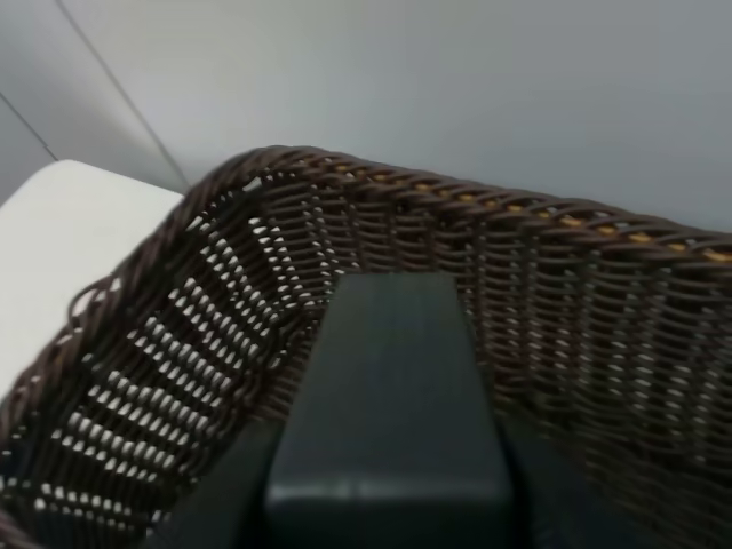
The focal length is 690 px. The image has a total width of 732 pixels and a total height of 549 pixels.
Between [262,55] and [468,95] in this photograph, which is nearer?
[468,95]

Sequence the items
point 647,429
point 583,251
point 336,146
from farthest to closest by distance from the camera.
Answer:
point 336,146, point 583,251, point 647,429

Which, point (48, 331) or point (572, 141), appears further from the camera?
point (48, 331)

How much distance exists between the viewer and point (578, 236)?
24.2 centimetres

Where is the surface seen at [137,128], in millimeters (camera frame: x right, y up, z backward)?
(-156, 103, -475)

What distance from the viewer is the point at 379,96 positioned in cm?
34.1

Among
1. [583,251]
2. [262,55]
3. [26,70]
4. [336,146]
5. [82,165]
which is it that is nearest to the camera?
[583,251]

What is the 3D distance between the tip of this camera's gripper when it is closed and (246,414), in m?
0.233

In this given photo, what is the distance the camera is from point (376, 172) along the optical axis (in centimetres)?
28.7

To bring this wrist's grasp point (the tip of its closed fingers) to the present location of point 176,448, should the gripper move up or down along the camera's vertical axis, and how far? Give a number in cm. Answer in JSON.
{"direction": "down", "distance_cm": 4.6}

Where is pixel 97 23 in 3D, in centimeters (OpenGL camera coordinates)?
(-15.1, 14.5, -39.5)

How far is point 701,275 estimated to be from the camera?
8.88 inches

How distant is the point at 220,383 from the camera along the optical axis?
12.97 inches

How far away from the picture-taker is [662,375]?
0.870 ft

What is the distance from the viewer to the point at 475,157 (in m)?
0.348

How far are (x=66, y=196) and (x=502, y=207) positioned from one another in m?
0.368

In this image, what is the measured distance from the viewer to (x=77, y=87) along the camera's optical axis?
0.465m

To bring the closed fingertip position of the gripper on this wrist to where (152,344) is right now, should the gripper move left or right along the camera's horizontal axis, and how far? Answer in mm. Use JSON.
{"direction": "left", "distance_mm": 96}

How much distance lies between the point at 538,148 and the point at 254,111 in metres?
0.167

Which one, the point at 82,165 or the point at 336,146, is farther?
the point at 82,165

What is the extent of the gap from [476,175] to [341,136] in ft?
0.258

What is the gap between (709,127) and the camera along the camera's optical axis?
0.275 meters

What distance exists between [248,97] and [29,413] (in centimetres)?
20.9

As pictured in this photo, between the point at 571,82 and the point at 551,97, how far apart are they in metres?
0.013

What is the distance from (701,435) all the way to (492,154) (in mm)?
156

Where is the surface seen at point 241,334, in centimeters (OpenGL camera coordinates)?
(-6.0, -2.7, -33.6)

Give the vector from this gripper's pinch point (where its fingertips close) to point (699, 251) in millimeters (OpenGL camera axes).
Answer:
(103, 40, -105)
